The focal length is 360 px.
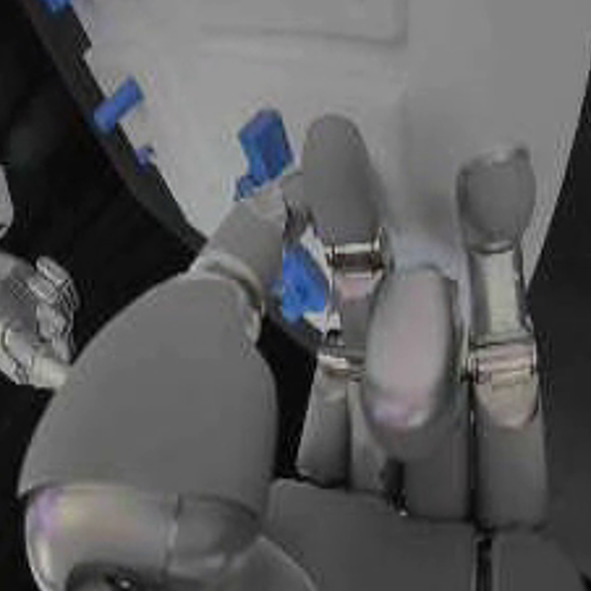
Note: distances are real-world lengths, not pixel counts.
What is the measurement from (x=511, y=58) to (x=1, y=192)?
0.383 m

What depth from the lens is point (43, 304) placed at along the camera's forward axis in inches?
11.18

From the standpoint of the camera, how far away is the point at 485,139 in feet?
0.344

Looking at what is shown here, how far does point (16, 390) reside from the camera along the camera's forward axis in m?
1.078

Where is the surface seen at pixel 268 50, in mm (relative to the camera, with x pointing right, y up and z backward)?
(-11, 82, -138)

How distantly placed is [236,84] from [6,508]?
128.5cm

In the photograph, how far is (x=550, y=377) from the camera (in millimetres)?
163

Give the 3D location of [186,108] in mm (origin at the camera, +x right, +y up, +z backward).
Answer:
(-71, 99, -219)

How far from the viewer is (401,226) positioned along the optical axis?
0.529 feet

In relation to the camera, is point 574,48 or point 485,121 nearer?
point 574,48

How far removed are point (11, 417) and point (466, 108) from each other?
1.471m

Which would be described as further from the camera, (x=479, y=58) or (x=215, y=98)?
(x=215, y=98)

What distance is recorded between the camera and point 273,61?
0.139 meters

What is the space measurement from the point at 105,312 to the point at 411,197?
1160 millimetres

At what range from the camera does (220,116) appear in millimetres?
198

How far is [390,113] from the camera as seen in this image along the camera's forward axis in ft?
0.390

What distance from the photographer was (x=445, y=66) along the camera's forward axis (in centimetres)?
9.7

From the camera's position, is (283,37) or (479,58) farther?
(283,37)

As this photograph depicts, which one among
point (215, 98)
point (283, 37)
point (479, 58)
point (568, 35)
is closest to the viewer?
point (568, 35)

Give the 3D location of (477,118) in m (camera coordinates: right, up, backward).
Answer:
(0.058, 0.045, -0.102)

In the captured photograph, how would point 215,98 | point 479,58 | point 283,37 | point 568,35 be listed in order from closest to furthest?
1. point 568,35
2. point 479,58
3. point 283,37
4. point 215,98

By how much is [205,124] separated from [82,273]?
3.801 feet
